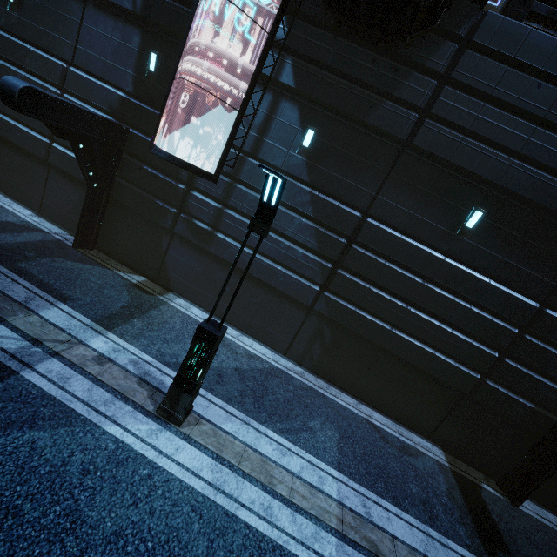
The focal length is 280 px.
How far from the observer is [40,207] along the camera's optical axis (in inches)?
469

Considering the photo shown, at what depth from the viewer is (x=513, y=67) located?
24.9 ft

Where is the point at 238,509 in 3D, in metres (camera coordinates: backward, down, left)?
(-5.22, 4.33, 0.76)

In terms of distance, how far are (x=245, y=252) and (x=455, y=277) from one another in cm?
692

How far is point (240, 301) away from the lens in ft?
35.2

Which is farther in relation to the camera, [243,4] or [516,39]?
[243,4]

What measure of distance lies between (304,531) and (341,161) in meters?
9.51

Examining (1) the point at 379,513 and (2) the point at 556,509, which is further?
(2) the point at 556,509

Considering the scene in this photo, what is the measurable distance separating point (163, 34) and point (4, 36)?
6465 millimetres

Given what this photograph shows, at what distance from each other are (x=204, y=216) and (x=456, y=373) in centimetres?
1024

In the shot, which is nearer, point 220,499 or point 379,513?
point 220,499

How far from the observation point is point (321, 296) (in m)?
9.83

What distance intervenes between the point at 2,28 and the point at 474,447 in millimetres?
23696

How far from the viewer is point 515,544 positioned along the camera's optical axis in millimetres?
7625

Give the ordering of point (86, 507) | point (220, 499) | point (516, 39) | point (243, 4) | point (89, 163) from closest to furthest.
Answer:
point (86, 507) → point (220, 499) → point (516, 39) → point (243, 4) → point (89, 163)

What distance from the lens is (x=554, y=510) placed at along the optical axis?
9742 mm

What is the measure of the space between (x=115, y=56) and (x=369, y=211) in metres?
10.5

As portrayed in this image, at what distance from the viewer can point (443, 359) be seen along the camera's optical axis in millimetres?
9320

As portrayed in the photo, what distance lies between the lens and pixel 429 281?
29.9 ft

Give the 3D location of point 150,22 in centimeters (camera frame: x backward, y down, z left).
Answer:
(-921, -848, 422)

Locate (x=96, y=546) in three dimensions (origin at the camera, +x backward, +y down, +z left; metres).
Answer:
(-3.96, 3.80, 2.59)

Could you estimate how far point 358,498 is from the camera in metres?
6.64

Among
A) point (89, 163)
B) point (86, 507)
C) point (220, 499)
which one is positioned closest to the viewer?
point (86, 507)
